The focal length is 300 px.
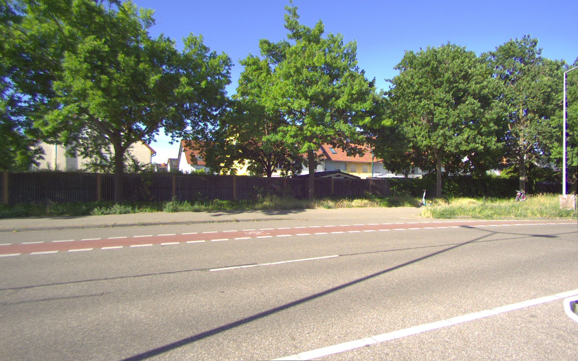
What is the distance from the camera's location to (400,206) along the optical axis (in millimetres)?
20340

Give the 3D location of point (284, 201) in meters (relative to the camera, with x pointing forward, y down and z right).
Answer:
(20.14, 1.23, -0.43)

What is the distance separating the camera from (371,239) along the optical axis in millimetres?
8515

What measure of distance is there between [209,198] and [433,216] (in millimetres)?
13077

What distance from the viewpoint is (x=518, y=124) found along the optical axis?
30.3 m

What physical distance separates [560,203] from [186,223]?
67.9ft

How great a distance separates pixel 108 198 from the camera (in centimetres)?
1616

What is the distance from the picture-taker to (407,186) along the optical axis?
88.7 ft

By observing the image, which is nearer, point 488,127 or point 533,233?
point 533,233

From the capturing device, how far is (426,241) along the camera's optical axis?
8286mm

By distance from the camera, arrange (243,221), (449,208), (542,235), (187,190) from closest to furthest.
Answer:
1. (542,235)
2. (243,221)
3. (449,208)
4. (187,190)

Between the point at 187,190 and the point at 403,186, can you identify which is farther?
the point at 403,186

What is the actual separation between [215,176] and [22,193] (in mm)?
10120

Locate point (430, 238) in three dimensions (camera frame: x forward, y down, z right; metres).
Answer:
(8.76, 1.58, 4.13)

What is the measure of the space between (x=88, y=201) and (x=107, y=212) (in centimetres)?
229

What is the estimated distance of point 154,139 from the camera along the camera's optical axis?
1875cm

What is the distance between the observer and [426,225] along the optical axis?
39.2ft

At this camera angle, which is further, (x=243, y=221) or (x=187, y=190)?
(x=187, y=190)

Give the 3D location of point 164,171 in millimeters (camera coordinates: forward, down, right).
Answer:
(19529, -724, -8376)

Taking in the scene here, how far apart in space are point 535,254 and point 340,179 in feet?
57.8

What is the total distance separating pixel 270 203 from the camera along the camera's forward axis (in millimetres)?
19025

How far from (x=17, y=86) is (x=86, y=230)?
9152 millimetres

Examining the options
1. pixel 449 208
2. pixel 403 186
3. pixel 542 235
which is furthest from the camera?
pixel 403 186
